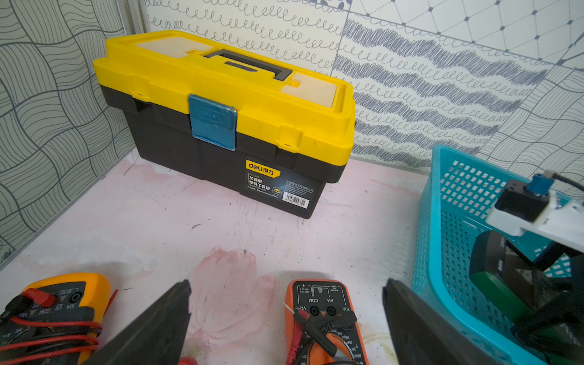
Input: Compute the left/right, up/down and forward/back components of the move to the toolbox at column 236, row 118, in the hand frame.
Output: Left: 6.3cm, up: 3.5cm and forward: 19.3cm
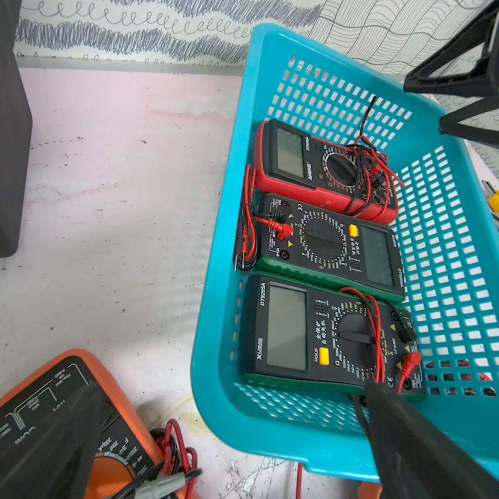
Input: Compute the left/right, up/down and forward/back components of the move to the turquoise basket at column 493, row 402, in the hand frame.
Output: Right: 20.3cm, down: 11.6cm and forward: 8.0cm
